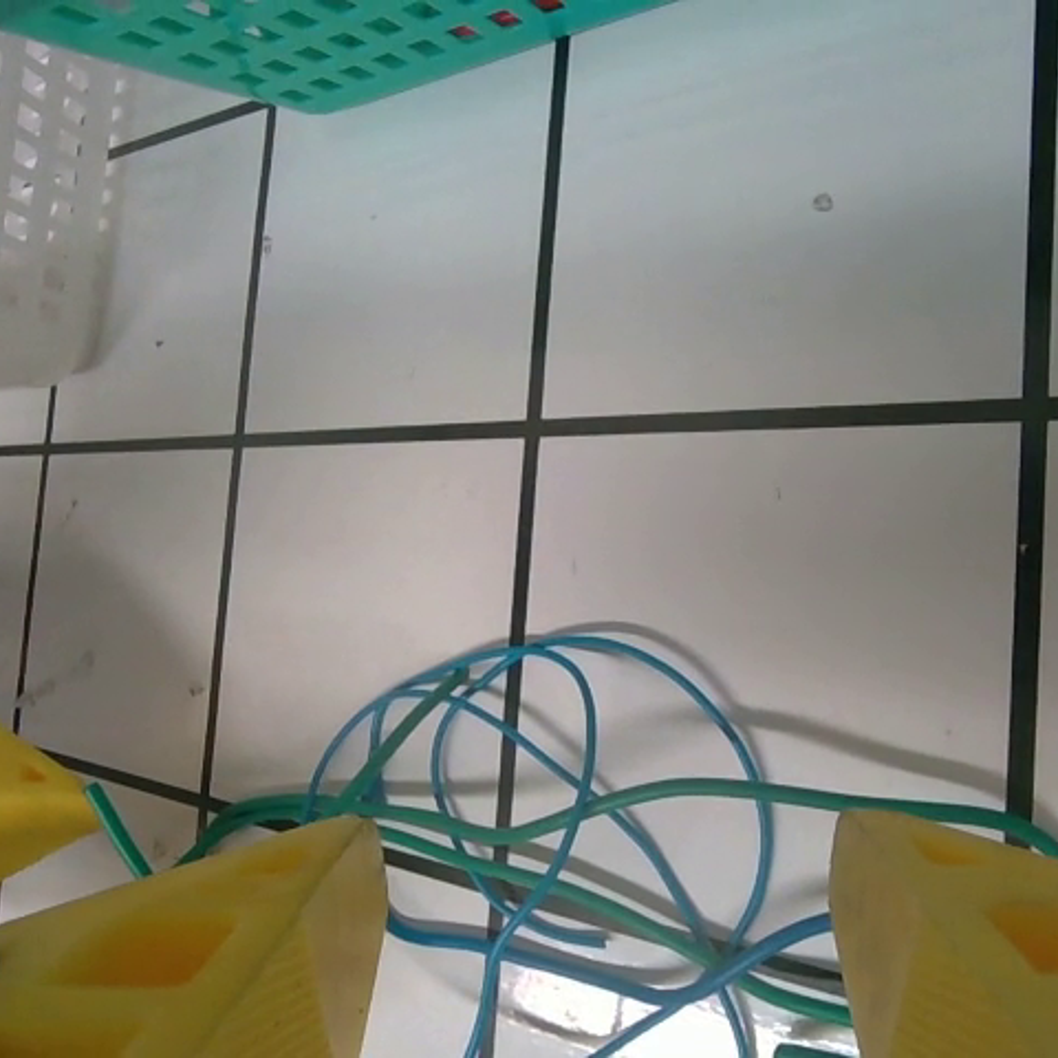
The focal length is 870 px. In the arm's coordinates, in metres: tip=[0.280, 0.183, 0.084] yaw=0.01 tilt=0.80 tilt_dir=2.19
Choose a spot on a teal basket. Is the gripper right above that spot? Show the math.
Teal basket: pixel (316, 56)
Spot straight below the gripper: (811, 786)
Offset right in the picture ≈ -0.090 m
Offset up in the picture ≈ 0.159 m
Picture right, in the arm's axes = (cos(yaw), sin(yaw)) = (cos(0.01), sin(0.01)) = (1.000, 0.010)
Picture up, in the arm's axes = (-sin(yaw), cos(yaw)) = (-0.010, 1.000)
Move = offset right × picture right + offset up × picture up = -0.090 × (1.000, 0.010) + 0.159 × (-0.010, 1.000) = (-0.092, 0.158) m
Goal = tip + move = (0.280, 0.183) + (-0.092, 0.158) = (0.188, 0.341) m
Distance to move = √((-0.092)² + 0.158²) = 0.183 m
Lined up (within 0.02 m)? 0.183 ≥ 0.02, so no
